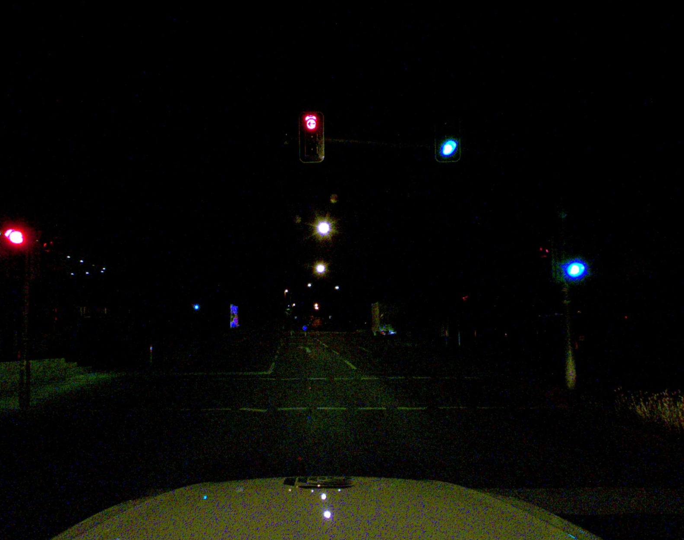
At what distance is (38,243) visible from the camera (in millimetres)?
7337

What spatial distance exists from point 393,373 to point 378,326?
20.7 meters

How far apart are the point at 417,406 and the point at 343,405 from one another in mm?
1333

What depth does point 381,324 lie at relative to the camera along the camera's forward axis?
31.6 m

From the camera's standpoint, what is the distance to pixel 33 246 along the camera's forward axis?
7.59 m

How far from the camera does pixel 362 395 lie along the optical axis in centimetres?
845

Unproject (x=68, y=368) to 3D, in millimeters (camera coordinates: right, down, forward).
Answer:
(-7323, 2603, 10581)

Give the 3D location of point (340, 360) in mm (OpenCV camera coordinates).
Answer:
(-9, 3519, 16211)

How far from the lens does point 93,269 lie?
37.0 feet

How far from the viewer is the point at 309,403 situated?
299 inches

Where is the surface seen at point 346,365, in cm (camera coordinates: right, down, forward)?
(17, 327, 1422)

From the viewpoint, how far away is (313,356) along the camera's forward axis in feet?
59.1

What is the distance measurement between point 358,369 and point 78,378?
309 inches

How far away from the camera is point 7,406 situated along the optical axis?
686 cm

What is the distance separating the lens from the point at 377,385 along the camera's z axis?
32.2ft

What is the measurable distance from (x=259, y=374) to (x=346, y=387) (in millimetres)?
3403
